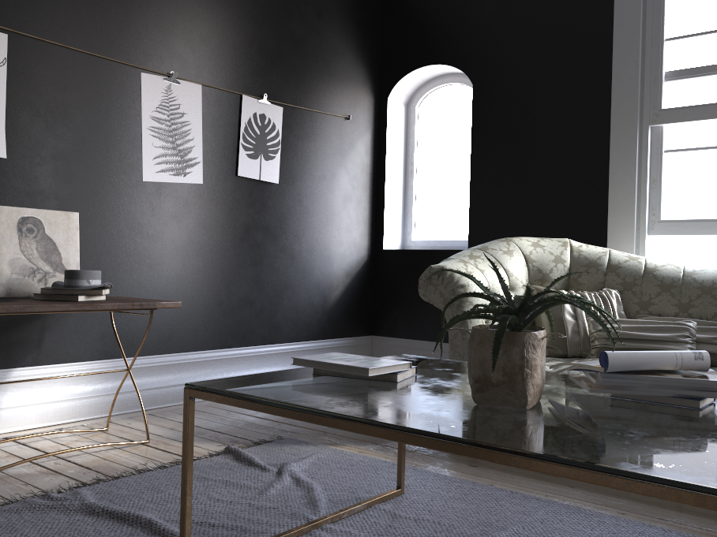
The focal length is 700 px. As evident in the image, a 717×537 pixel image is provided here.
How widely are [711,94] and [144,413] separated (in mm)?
3872

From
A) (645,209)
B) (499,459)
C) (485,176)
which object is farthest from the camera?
(485,176)

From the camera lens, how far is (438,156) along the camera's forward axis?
20.1ft

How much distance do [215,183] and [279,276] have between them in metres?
0.89

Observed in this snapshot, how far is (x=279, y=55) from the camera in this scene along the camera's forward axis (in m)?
5.15

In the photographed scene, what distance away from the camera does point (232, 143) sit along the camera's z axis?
15.8 ft

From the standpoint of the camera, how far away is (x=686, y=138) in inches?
180

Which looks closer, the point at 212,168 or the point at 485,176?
the point at 212,168

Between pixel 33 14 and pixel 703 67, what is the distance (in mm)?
3977

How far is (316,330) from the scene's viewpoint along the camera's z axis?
18.2 ft

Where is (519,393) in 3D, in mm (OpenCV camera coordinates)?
(393, 305, 1722)

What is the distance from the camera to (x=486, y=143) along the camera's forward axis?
5482mm

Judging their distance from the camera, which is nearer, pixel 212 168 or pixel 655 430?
pixel 655 430

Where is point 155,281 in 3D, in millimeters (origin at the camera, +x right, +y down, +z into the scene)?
(-1264, 84, 4342)

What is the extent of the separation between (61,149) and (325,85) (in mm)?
2353

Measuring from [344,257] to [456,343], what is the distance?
2238 mm

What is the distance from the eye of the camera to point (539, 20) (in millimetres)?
5226

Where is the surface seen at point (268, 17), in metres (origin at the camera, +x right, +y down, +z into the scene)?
(-0.65, -1.82, 5.06)

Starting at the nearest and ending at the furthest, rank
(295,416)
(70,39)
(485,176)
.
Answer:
(295,416) → (70,39) → (485,176)

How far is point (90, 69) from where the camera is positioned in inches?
156

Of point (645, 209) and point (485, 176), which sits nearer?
point (645, 209)

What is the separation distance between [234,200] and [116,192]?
92 centimetres

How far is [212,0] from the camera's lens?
464cm
